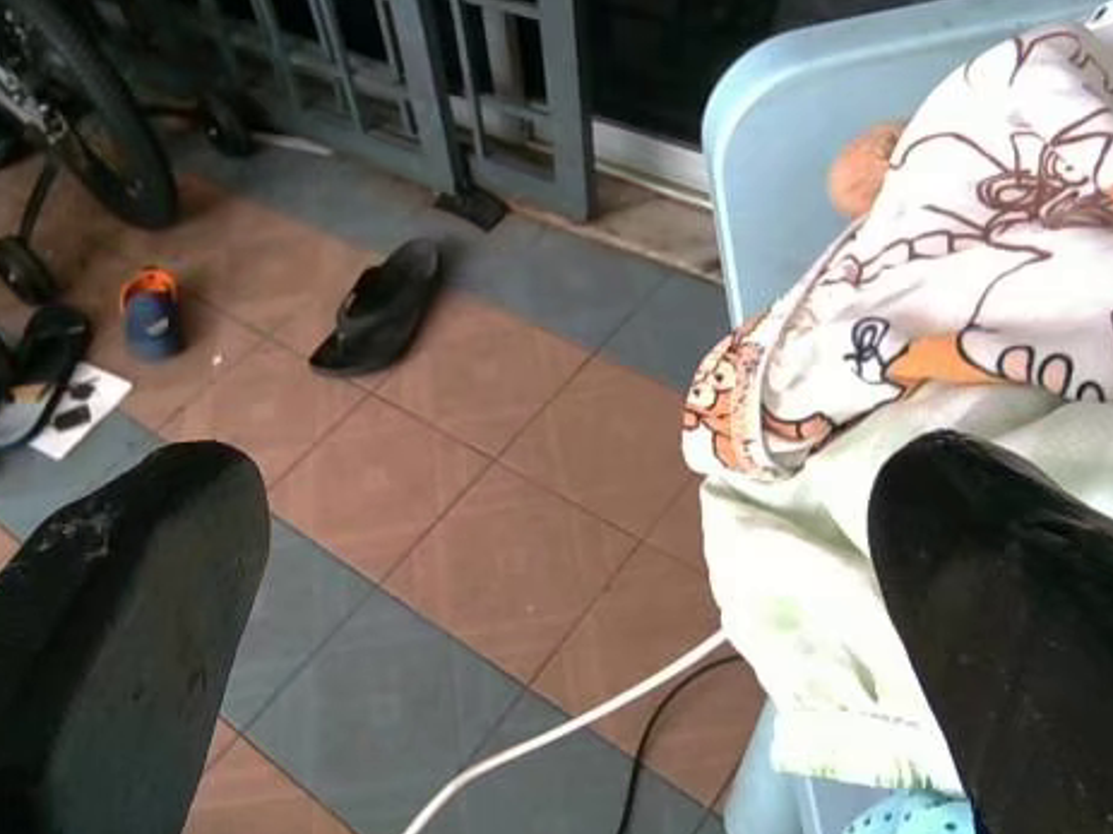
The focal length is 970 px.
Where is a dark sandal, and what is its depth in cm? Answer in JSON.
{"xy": [385, 308], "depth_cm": 116.7}
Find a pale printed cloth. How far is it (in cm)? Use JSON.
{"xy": [1063, 239], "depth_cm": 19.6}
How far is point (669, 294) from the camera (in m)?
1.174
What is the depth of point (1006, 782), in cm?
7.9
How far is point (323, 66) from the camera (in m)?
1.337
